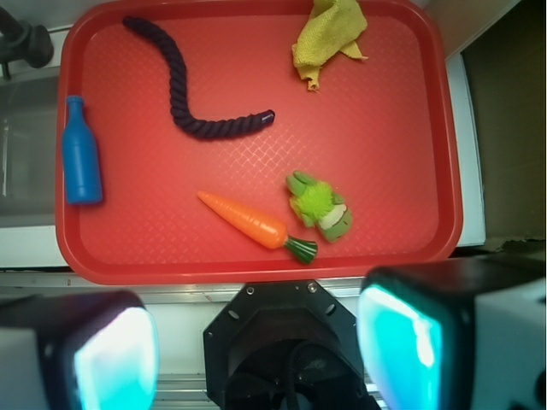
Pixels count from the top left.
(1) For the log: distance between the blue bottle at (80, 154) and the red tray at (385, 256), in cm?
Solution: ~32.1 cm
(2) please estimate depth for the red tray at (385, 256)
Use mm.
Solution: ~288 mm
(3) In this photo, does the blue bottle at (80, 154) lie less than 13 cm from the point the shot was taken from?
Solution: no
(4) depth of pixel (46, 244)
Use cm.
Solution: ~29.7 cm
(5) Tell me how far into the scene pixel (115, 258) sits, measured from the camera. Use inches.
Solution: ~11.4 in
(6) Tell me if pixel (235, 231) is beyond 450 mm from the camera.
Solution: no
